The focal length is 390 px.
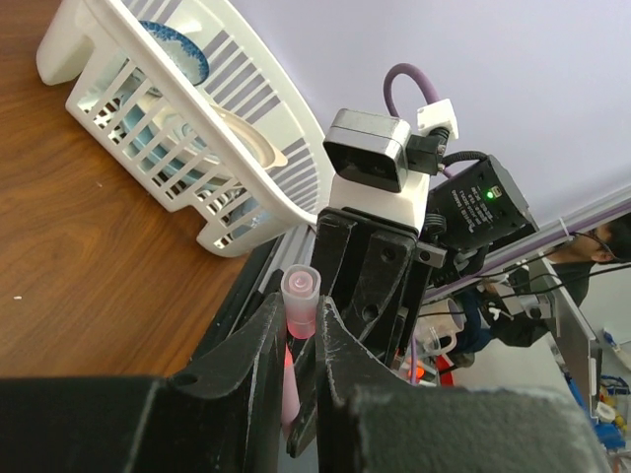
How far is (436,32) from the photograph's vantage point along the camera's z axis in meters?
0.590

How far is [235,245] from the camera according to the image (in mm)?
516

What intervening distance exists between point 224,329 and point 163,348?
94mm

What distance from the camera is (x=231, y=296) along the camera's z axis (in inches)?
20.80

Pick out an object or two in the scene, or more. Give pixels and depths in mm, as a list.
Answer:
- pale pink cap (300,292): 126 mm

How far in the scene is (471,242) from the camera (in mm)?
269

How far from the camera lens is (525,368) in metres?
2.346

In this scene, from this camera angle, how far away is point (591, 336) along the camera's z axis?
617mm

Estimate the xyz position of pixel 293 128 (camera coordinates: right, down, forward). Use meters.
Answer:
(-0.050, -0.196, 0.678)

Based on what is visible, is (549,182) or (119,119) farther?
(549,182)

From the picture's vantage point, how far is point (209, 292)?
49.7cm

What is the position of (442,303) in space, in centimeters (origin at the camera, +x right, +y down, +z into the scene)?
(28.8, 15.1, 91.7)

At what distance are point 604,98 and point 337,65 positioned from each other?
41.9 centimetres

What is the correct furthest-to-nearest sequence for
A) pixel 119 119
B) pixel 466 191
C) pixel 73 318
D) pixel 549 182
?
pixel 549 182 → pixel 119 119 → pixel 73 318 → pixel 466 191

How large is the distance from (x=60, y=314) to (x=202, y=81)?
14.26 inches

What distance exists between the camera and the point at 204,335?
457mm

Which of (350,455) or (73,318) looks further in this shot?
(73,318)

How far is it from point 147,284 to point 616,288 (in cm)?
255.6
